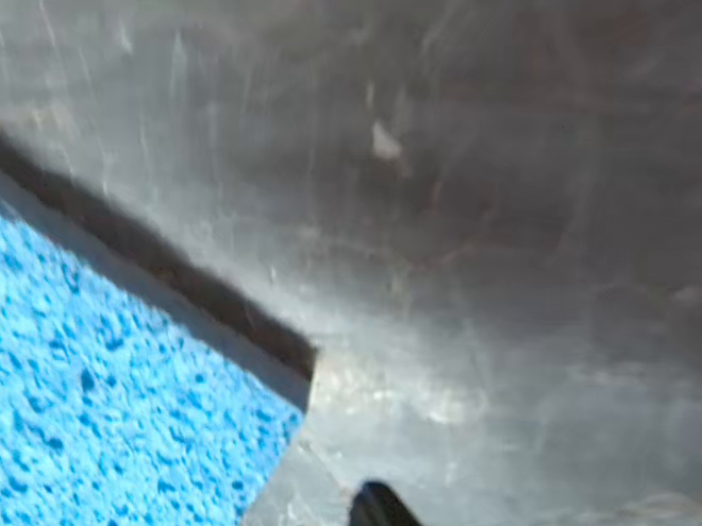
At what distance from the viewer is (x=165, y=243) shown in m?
0.163

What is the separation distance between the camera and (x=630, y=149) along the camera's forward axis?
0.154 m

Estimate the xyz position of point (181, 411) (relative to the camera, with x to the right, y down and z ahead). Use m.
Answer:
(-0.036, 0.030, 0.156)

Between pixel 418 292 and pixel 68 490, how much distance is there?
0.088 m

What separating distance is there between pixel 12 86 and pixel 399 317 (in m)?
0.100

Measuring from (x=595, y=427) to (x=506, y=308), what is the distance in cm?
2.6

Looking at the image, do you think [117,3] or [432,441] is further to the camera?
[432,441]

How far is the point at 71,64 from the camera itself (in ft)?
0.498

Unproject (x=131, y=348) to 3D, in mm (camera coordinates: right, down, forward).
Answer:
(-47, 18, 153)

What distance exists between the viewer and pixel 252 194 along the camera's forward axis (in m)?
0.159

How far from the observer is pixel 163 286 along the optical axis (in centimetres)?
16.3

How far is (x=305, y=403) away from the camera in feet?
0.518

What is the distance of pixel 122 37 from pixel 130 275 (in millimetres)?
51

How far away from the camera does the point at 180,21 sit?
149 millimetres

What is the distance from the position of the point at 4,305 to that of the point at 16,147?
0.036 m

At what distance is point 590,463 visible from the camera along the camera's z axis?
17.1cm

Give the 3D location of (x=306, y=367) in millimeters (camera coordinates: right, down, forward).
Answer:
(-11, 21, 168)

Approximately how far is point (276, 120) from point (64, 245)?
0.053 metres

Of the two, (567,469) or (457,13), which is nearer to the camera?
(457,13)

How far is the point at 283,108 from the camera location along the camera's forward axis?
0.153m
